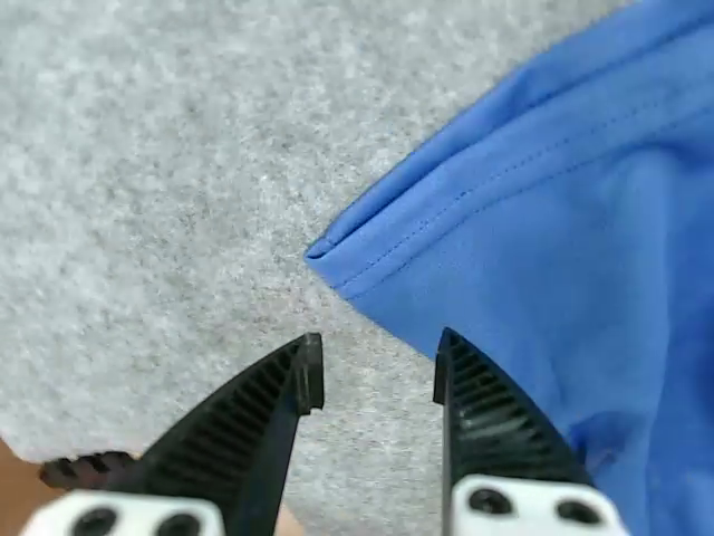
Check which of pixel (522, 113) and pixel (492, 247) is farther from the camera. -> It would be pixel (492, 247).
In terms of depth, which comes first from the camera: pixel (169, 415) or pixel (634, 185)? -> Pixel (634, 185).
Give the depth of pixel (669, 354) relative to the camera. (Unit: centimetres) Roughly is fine. -> The camera is 18 cm from pixel (669, 354).
What distance is pixel (39, 219) from the camera at? (Unit: centimetres) Roughly is fine. -> I'd say 16 cm.
If I'm looking through this camera, how far away is pixel (397, 457)? (Unit: centimetres) Roughly is fine. -> 22 cm or so.
